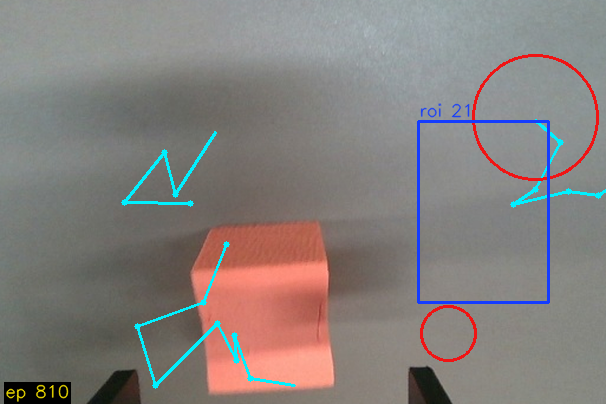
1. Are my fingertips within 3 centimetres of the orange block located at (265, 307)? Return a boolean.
False
